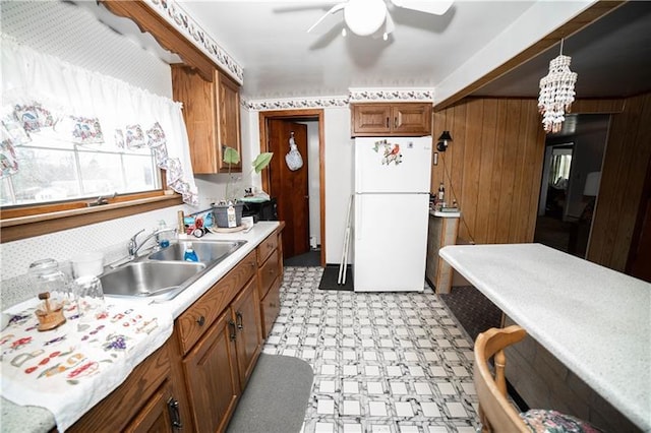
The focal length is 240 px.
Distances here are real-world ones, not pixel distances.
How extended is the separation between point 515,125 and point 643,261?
2100 millimetres

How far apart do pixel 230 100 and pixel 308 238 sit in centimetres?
263

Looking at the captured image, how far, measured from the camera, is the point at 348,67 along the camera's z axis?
85.4 inches

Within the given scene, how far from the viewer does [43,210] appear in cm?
101

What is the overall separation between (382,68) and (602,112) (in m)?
2.90

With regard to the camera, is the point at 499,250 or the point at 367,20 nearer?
the point at 367,20

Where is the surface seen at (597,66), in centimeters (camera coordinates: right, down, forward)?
(229, -126, 206)

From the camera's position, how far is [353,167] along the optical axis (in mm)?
2871

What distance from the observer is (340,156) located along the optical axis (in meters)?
3.25

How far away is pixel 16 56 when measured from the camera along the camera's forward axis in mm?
896

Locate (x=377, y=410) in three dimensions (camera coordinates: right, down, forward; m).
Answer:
(0.31, 1.14, 1.44)

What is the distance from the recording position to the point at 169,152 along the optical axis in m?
1.61

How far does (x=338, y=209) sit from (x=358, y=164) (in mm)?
1014

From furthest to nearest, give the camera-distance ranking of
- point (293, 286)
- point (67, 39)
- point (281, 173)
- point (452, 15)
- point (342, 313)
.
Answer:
1. point (281, 173)
2. point (293, 286)
3. point (342, 313)
4. point (452, 15)
5. point (67, 39)

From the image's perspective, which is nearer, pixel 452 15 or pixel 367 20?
pixel 367 20

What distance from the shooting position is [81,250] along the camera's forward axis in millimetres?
1122

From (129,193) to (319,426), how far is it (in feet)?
5.64

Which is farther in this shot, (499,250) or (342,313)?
(342,313)

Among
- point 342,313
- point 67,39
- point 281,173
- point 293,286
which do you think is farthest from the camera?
point 281,173

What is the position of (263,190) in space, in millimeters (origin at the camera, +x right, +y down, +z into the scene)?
(-834, -351, 3318)

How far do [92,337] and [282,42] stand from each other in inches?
75.4

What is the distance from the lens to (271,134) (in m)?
3.33

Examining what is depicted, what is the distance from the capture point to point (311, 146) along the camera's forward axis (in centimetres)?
410
